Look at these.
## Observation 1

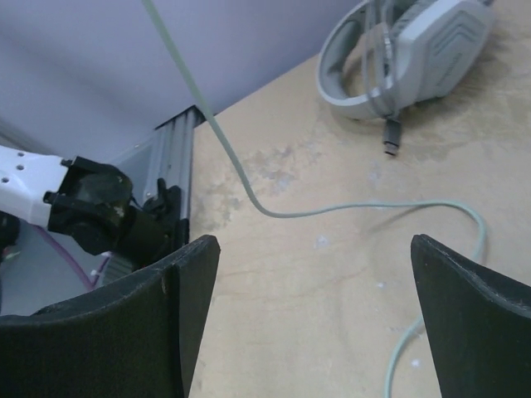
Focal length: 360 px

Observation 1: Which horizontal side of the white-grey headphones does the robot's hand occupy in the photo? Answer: left
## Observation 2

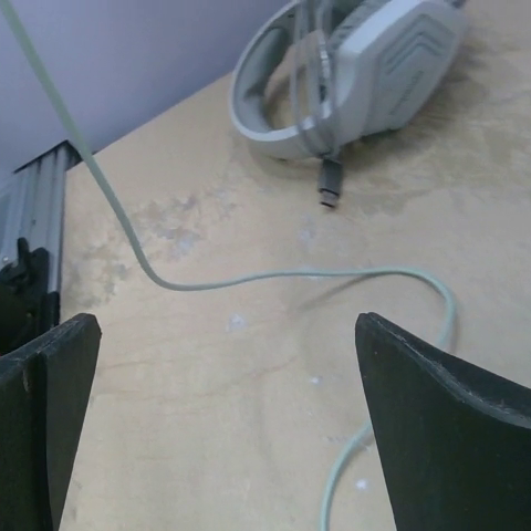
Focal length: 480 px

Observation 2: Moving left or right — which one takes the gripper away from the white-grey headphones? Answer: left
